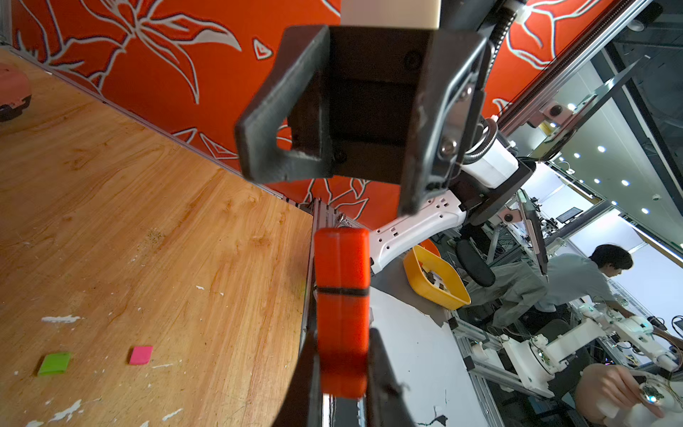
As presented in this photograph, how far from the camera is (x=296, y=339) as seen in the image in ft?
1.356

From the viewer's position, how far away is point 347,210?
31.26 inches

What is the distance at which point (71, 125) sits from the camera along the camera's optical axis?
41.5 cm

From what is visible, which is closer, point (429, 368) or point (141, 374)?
point (141, 374)

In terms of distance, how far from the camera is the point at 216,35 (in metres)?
0.505

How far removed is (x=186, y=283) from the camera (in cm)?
36.5

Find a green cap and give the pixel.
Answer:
(54, 363)

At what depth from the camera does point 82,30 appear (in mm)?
489

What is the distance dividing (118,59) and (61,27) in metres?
0.098

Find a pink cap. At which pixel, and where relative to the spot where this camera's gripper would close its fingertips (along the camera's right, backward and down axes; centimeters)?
(141, 354), offset (-24.0, -18.5, 11.2)

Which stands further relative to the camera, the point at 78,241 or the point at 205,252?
the point at 205,252

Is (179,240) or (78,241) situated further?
(179,240)

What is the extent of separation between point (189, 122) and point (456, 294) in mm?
942

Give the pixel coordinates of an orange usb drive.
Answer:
(342, 306)

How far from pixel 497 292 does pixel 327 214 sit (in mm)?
2313

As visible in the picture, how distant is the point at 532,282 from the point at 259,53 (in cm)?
259.0

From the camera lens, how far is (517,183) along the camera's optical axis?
1.319 ft

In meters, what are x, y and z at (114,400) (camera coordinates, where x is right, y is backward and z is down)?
(-0.241, -0.249, 0.189)

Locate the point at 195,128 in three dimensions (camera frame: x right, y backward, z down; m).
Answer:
(-0.384, -0.610, -0.187)

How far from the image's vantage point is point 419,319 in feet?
2.184
